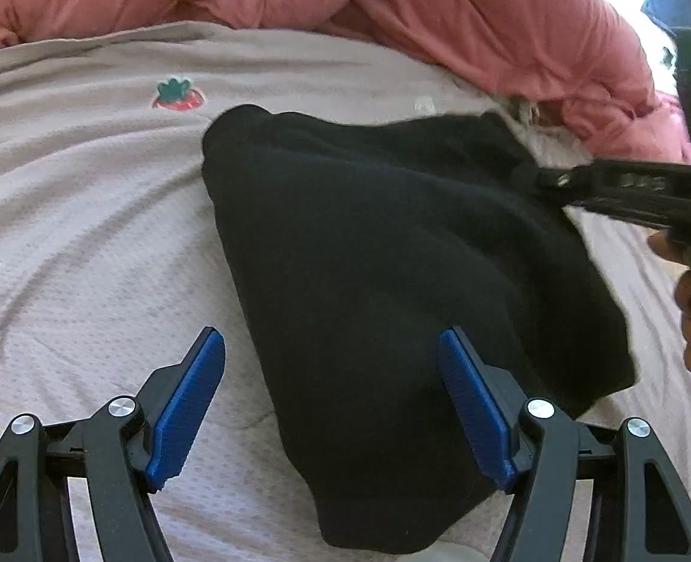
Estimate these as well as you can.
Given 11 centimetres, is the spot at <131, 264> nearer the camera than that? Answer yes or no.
no
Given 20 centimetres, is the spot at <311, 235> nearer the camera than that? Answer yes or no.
yes
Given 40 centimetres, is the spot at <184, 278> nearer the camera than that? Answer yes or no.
yes
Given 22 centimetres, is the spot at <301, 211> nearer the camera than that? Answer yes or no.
yes
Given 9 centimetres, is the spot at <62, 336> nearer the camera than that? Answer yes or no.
no
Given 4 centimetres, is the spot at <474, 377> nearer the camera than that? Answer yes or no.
no
